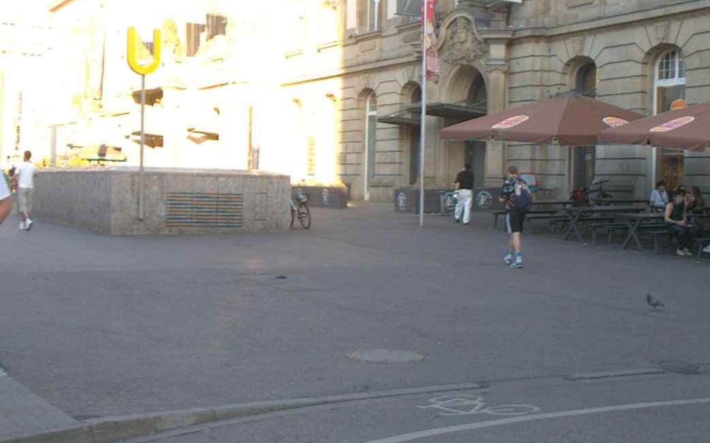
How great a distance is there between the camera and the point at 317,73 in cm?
5120

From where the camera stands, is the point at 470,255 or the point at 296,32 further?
the point at 296,32

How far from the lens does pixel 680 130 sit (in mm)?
22106

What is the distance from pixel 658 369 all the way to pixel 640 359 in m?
0.34

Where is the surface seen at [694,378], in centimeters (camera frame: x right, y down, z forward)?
(288, 126, 928)

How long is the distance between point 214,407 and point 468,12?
104 ft

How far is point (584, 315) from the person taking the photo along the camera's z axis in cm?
1295

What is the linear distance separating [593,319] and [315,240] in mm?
11545

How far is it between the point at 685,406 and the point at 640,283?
959 centimetres

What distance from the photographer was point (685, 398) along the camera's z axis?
27.3ft

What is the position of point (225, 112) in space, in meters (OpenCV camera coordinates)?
(-6.53, -5.24, 55.51)

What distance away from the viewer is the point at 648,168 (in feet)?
104

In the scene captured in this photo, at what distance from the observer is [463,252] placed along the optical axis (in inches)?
845

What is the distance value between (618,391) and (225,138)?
4797 centimetres

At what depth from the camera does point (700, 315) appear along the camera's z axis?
43.7ft

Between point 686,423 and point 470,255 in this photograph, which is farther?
point 470,255

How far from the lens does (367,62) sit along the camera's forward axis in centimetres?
4660

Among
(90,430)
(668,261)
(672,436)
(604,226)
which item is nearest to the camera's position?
(90,430)

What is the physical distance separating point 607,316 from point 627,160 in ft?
65.8

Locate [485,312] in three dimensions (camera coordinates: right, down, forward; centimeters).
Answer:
(155, 103, 1302)

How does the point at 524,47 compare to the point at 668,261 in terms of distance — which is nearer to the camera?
the point at 668,261

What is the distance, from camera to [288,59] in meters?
55.0

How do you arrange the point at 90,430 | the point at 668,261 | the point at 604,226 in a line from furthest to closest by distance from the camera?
the point at 604,226, the point at 668,261, the point at 90,430
